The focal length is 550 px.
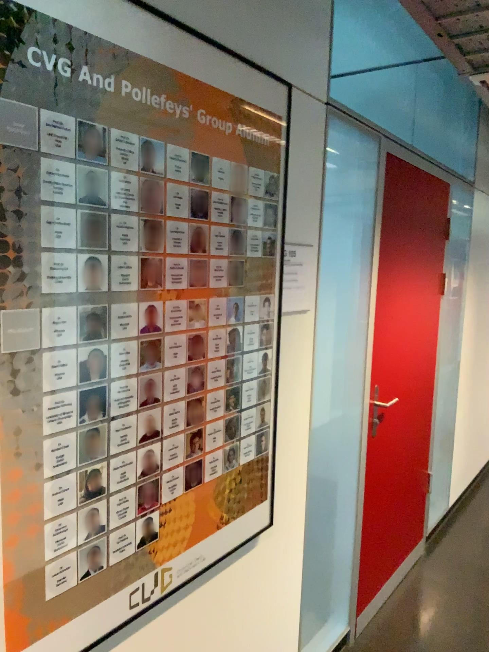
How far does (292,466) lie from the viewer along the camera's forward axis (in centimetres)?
180

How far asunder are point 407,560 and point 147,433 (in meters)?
2.37

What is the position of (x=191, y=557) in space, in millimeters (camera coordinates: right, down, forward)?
(-133, 606, 1384)

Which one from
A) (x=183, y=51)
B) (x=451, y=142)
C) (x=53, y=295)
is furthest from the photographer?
(x=451, y=142)

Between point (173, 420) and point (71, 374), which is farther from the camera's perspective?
point (173, 420)

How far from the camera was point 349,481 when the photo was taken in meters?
2.35

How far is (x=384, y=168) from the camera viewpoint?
2229 mm

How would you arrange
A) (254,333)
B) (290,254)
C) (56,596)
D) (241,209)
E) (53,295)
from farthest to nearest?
1. (290,254)
2. (254,333)
3. (241,209)
4. (56,596)
5. (53,295)

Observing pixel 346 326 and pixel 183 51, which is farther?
pixel 346 326

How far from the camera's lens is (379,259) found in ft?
7.47

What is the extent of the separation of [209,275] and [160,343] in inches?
8.6

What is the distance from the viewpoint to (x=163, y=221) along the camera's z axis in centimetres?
117

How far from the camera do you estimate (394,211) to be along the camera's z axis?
2.37 meters

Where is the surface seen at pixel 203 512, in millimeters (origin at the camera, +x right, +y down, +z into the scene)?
(-102, 493, 1393)

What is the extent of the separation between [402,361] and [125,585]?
1819 millimetres

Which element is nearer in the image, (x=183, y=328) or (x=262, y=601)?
(x=183, y=328)

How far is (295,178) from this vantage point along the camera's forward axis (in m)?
1.64

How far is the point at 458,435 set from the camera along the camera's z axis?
362 cm

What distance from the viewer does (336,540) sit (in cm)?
231

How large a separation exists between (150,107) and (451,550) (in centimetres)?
307

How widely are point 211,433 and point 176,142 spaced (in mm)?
705

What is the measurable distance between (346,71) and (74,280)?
3.40 metres

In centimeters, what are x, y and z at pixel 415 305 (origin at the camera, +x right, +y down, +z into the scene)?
(85, -7, 270)
